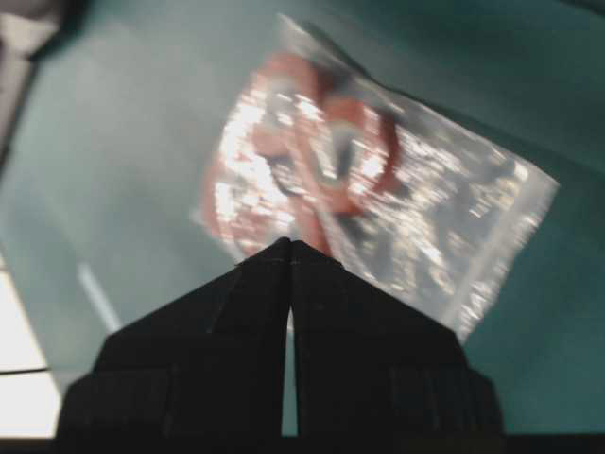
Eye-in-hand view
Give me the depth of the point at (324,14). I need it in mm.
around 355 mm
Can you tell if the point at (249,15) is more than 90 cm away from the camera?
no
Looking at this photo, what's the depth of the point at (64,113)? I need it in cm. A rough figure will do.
around 59 cm
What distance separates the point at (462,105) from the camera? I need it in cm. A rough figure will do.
around 28 cm
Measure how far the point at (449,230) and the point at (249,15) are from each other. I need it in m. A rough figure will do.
around 0.21 m
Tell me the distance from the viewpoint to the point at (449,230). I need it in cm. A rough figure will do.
around 28 cm
